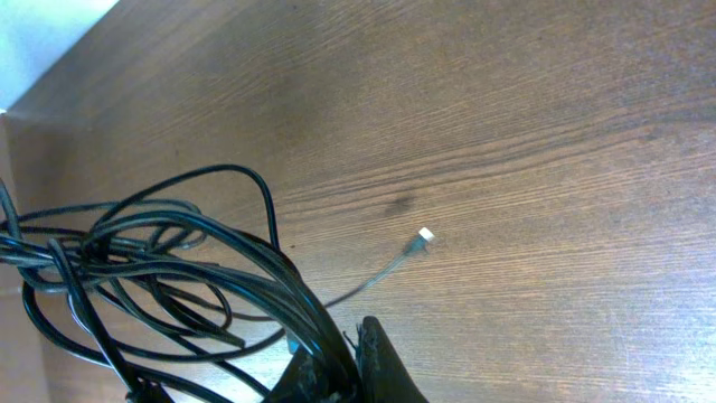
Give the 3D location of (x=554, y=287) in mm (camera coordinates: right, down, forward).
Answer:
(161, 70, 291)

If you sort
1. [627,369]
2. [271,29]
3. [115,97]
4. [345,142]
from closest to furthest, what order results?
[627,369], [345,142], [271,29], [115,97]

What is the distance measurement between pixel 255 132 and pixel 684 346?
1.451ft

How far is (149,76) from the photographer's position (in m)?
0.550

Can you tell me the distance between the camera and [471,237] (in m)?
0.322

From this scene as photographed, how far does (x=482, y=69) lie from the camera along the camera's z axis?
0.310m

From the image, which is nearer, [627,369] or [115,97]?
[627,369]

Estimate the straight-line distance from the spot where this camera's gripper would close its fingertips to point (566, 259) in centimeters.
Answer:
25.4

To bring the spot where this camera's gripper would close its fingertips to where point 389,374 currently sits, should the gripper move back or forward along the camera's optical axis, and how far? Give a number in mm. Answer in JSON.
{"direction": "back", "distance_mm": 32}

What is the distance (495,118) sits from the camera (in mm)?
307

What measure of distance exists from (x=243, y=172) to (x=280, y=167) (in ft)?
0.196

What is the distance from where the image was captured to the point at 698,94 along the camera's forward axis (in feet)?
0.795

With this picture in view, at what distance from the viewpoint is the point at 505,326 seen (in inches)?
12.26

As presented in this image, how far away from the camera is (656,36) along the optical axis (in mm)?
252

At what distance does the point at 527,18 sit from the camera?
0.954 feet

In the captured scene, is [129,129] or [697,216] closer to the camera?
[697,216]

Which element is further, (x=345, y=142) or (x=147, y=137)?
(x=147, y=137)

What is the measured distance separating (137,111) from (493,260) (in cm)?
56.4

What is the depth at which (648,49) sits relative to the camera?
0.254m

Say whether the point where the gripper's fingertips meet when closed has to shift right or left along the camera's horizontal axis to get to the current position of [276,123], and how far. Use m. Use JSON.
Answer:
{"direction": "left", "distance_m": 0.091}

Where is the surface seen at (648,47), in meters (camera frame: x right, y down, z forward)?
(0.207, -0.108, 0.254)

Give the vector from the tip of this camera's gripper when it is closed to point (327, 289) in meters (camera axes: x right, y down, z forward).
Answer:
(-0.030, 0.064, 0.309)

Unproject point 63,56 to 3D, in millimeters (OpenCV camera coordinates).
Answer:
(-554, -273, 683)

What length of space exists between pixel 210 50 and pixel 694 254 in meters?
0.537

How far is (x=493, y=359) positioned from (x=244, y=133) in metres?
0.369

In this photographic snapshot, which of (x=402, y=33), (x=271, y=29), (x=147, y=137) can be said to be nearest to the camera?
(x=402, y=33)

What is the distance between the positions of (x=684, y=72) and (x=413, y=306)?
0.275 meters
